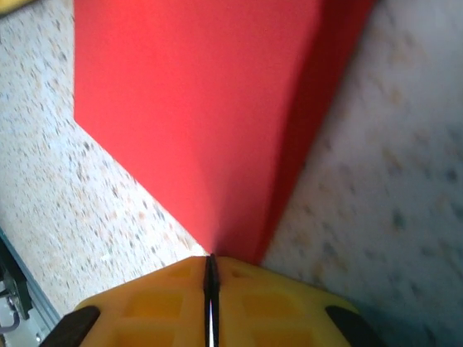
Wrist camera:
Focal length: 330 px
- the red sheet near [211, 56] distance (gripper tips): 0.06 m
